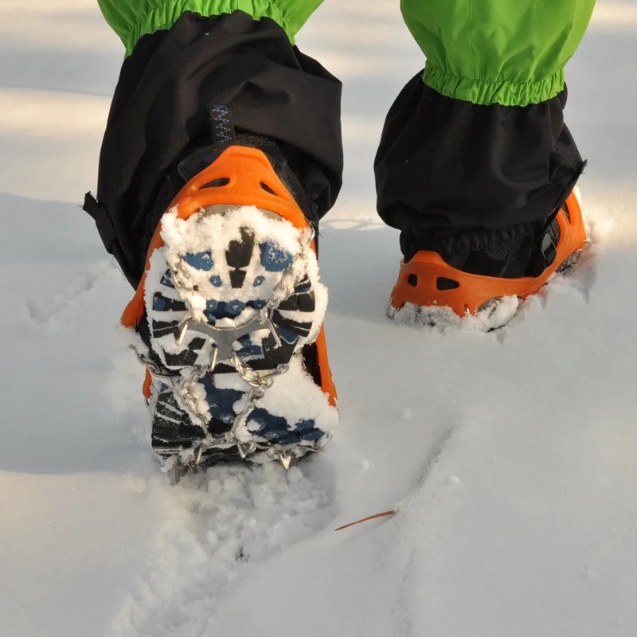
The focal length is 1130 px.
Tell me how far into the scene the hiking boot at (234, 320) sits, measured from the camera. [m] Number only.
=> 0.697
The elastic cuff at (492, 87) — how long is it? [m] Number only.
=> 0.108
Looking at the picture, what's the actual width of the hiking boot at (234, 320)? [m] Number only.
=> 0.123
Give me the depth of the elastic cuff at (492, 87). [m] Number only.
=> 0.869
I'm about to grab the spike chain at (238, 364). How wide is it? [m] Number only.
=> 0.096
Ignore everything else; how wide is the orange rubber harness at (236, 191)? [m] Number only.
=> 0.090
